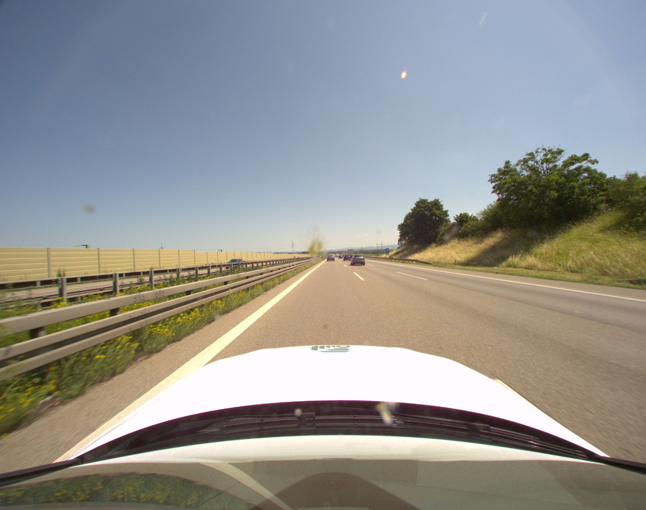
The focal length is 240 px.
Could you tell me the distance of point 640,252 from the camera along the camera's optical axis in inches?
543

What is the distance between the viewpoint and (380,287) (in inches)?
432

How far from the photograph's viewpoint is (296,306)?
23.5 feet

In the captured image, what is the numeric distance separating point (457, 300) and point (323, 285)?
6384 mm

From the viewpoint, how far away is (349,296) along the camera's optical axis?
884 cm

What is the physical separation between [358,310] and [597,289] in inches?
404

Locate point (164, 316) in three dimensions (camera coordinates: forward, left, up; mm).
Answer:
(4423, 2983, -1131)

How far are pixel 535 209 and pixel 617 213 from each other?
6.18 m

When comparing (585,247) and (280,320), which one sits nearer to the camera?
(280,320)

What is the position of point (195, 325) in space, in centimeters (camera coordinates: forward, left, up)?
(500, 273, -146)

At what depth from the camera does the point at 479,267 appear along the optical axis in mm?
21755

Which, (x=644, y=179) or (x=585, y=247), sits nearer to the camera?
(x=585, y=247)

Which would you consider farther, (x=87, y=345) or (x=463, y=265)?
(x=463, y=265)

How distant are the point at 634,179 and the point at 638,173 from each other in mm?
6336

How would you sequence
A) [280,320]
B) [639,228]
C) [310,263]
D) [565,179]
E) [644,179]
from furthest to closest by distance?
[310,263], [565,179], [644,179], [639,228], [280,320]

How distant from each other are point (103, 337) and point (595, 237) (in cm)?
2711

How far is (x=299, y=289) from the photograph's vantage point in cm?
1071

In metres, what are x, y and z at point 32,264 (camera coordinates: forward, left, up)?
(22.46, 27.45, -1.01)

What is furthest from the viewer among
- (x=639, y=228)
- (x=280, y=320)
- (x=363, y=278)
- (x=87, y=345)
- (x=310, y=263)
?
(x=310, y=263)

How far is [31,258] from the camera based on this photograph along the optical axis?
2241 cm

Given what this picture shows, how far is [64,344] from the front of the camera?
111 inches

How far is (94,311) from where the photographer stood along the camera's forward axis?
3387mm

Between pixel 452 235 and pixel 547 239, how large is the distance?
24.7 metres
